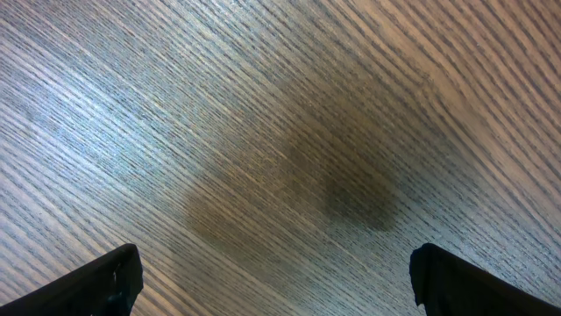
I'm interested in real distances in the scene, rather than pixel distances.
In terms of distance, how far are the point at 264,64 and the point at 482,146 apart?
8.0 centimetres

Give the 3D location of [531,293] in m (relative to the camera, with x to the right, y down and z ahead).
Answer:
(0.099, 0.054, 0.112)

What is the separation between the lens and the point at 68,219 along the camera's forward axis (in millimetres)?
119

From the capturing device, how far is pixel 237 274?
0.120 meters

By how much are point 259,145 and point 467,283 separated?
0.241ft

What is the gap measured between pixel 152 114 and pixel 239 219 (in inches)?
2.00

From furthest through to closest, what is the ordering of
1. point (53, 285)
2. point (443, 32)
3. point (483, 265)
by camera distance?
point (483, 265)
point (443, 32)
point (53, 285)

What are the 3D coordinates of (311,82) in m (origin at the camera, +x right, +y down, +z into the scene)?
(0.010, -0.026, 0.096)

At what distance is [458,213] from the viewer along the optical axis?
10.5 cm

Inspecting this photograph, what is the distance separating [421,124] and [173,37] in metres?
0.089

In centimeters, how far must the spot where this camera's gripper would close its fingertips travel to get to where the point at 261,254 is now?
2.3

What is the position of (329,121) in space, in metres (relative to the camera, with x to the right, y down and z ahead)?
(0.017, -0.013, 0.099)

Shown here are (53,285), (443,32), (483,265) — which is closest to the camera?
(53,285)

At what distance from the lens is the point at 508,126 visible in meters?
0.095

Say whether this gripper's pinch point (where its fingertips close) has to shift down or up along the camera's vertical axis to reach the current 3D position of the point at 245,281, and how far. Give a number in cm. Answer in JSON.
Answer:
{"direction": "down", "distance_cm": 1.8}

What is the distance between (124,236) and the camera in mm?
119

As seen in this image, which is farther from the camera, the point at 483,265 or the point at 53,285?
the point at 483,265

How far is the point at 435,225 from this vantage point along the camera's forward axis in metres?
0.107

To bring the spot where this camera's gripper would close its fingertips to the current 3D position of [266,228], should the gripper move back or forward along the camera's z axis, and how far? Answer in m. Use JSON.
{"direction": "forward", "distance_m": 0.018}

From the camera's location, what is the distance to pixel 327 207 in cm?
10.8

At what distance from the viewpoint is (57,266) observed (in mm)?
126

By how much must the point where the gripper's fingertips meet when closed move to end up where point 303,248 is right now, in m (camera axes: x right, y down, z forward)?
(0.010, 0.002, 0.019)

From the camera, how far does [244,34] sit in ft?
0.307

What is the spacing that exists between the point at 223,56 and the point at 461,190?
97 millimetres

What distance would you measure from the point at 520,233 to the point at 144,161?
0.145m

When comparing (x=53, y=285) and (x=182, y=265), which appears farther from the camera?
(x=182, y=265)

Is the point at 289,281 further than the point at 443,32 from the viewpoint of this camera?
Yes
